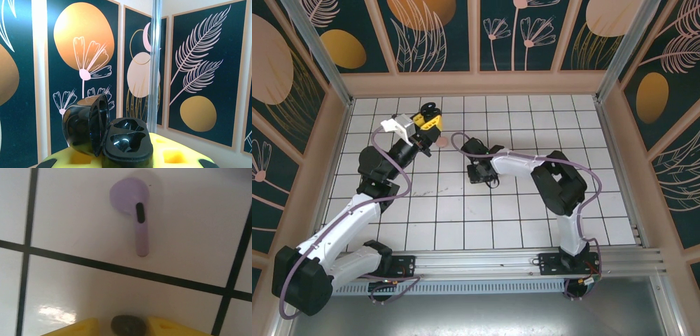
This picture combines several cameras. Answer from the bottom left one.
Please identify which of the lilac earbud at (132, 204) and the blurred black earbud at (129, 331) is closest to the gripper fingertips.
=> the blurred black earbud
